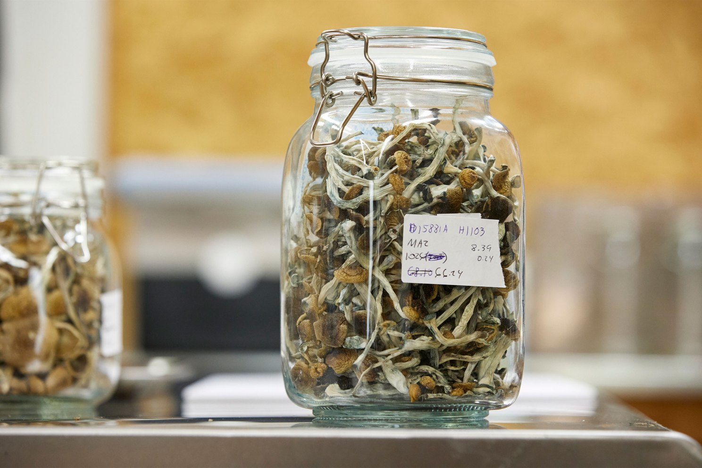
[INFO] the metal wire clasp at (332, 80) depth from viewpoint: 603 millimetres
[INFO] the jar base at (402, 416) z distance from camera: 564 millimetres
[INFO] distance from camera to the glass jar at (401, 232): 561 millimetres
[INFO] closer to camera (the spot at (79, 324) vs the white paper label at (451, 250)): the white paper label at (451, 250)
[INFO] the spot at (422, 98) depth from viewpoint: 601 millimetres
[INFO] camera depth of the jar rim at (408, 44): 592 millimetres
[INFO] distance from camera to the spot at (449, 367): 558 millimetres
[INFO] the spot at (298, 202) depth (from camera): 595 millimetres
